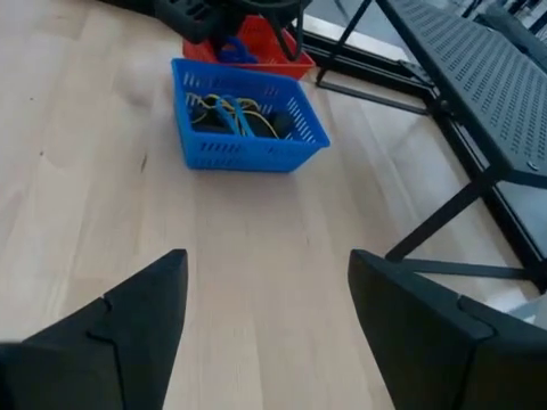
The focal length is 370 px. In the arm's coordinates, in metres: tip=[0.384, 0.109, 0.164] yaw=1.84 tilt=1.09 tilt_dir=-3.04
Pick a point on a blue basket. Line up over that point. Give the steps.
Blue basket: at (215, 152)
Spot straight below the gripper: (168, 402)
Gap right in the picture: about 0.012 m
Gap up in the picture: about 0.209 m
Picture right, in the arm's axes = (cos(yaw), sin(yaw)) = (cos(1.84), sin(1.84)) = (-0.266, 0.964)
Picture up, in the arm's axes = (-sin(yaw), cos(yaw)) = (-0.964, -0.266)
Move = gap right * picture right + gap up * picture up = 0.012 * (-0.266, 0.964) + 0.209 * (-0.964, -0.266) = (-0.205, -0.044) m
Target = tip + move = (0.384, 0.109) + (-0.205, -0.044) = (0.179, 0.065) m
Distance to move = sqrt((-0.205)^2 + (-0.044)^2) = 0.210 m
Already lined up (within 0.02 m)? 0.210 >= 0.02, so no
